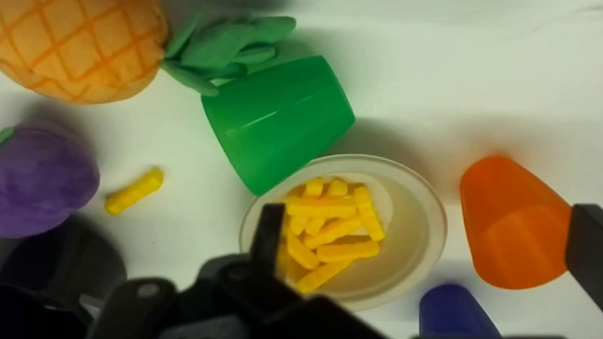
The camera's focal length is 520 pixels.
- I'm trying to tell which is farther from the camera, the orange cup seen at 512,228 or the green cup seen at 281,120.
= orange cup
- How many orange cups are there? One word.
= One
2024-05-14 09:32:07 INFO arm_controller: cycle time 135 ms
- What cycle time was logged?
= The logged cycle time was 135 ms.
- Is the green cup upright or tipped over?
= Tipped over
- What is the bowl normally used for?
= Holding or serving food
